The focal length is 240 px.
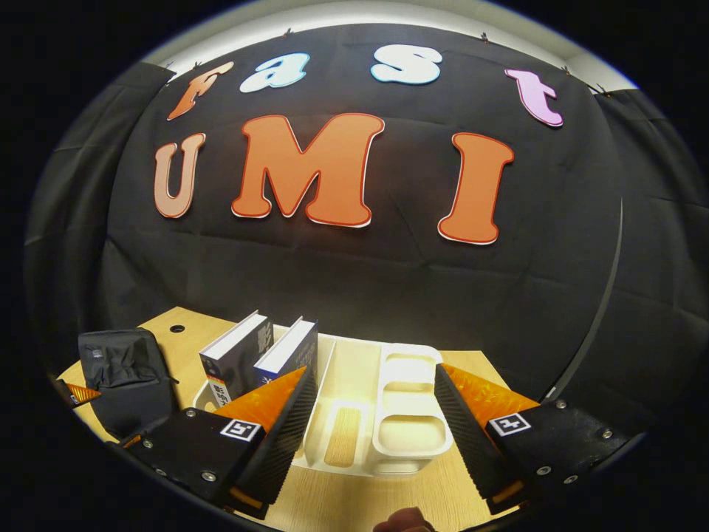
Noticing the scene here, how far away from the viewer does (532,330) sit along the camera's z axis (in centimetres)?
55.1

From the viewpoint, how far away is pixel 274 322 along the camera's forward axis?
0.674m

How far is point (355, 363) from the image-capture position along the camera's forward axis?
0.385 meters

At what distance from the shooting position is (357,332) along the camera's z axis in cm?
63.9

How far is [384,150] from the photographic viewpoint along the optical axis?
1.490 ft

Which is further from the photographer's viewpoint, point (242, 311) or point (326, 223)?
point (242, 311)

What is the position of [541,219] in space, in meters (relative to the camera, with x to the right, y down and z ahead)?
(0.470, -0.141, 0.449)

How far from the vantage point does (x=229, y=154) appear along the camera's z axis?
0.496 metres

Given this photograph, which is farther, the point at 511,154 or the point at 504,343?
the point at 504,343

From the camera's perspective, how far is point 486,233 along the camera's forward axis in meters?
0.484

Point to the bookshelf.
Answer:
(402, 421)

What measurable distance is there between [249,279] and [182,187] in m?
0.407

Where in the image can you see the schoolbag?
[122, 366]

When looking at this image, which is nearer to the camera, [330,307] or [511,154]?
[511,154]

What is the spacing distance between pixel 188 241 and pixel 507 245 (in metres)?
0.904

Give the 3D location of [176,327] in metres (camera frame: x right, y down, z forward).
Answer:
(-0.599, 0.225, 0.599)

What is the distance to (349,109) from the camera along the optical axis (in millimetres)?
430

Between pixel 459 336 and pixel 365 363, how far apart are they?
35.5cm

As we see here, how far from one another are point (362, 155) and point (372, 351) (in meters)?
0.444
